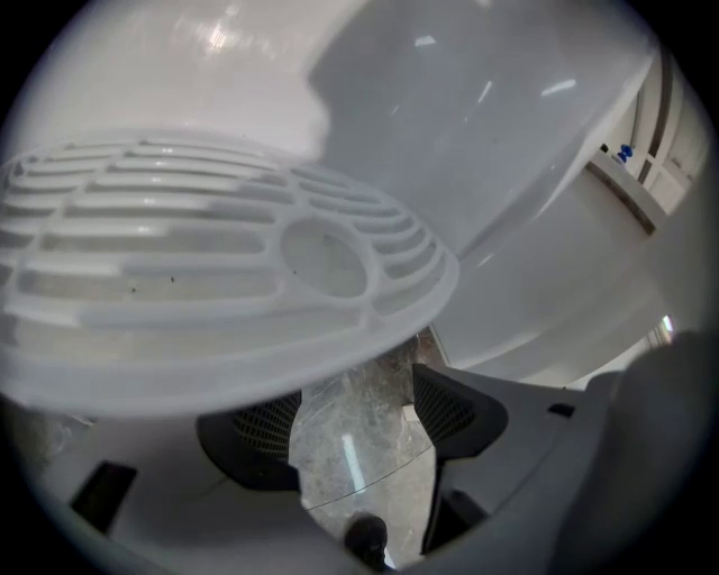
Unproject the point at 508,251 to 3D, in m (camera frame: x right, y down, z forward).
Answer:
(0.336, -0.074, 0.308)

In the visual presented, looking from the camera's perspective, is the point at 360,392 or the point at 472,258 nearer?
the point at 472,258

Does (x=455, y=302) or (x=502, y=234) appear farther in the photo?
(x=455, y=302)

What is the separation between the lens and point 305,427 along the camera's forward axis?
0.32 metres

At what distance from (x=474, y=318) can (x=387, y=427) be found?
0.40 m

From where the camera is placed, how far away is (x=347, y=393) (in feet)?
1.39

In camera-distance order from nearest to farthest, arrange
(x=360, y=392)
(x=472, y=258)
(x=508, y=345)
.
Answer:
1. (x=508, y=345)
2. (x=472, y=258)
3. (x=360, y=392)

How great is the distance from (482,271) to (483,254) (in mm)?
42

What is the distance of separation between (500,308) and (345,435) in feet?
1.60

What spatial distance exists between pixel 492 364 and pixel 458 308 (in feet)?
0.53

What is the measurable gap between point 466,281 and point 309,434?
54.1cm

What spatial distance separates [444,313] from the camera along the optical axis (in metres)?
0.44

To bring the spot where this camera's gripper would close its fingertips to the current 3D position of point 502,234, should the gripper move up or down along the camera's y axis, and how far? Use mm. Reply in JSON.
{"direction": "up", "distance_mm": 169}

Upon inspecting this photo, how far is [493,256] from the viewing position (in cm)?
33.7

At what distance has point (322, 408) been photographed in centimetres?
37.0

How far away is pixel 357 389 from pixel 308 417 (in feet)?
0.52

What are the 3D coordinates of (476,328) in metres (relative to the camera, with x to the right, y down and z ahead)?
(0.284, 0.110, 0.358)

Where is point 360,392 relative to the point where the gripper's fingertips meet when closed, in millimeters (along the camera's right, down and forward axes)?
(-8, 263, 332)

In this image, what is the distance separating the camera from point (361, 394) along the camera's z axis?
1.438 ft

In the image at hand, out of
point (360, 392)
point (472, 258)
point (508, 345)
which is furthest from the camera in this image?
point (360, 392)

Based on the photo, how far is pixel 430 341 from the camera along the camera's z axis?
2.359 feet

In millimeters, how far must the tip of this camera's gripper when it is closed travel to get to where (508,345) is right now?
373

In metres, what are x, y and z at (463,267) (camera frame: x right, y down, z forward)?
(0.270, -0.041, 0.401)

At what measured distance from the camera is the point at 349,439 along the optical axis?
346 millimetres

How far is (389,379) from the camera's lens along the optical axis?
512 millimetres

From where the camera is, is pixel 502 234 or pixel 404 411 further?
pixel 404 411
